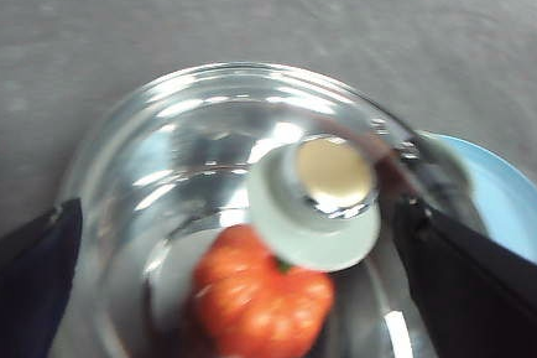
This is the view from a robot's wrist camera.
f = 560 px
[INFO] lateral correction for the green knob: right
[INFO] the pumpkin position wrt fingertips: right: 8mm, down: 132mm and forward: 124mm
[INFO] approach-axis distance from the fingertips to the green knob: 104mm
